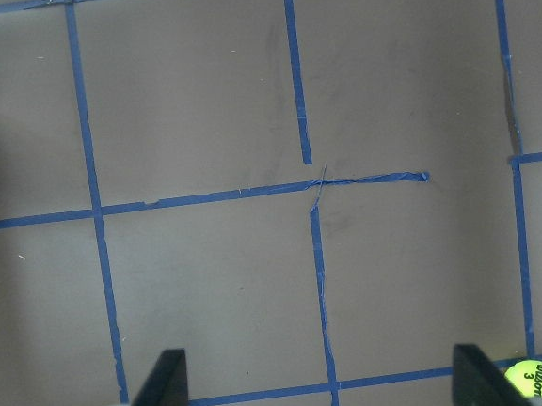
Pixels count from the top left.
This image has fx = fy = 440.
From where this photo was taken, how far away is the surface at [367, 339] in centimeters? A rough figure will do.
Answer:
It's 51 centimetres away.
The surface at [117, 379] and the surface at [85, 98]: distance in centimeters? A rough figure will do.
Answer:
Just about 32 centimetres.
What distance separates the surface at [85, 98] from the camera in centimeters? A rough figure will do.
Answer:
The camera is 49 centimetres from the surface at [85, 98].
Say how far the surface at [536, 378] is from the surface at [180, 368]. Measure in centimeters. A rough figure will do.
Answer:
They're about 48 centimetres apart.
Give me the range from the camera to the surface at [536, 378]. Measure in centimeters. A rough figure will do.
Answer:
47 centimetres, roughly.
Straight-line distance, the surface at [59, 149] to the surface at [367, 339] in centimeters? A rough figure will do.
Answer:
It's about 41 centimetres.
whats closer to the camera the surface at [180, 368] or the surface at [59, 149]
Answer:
That would be the surface at [180, 368].
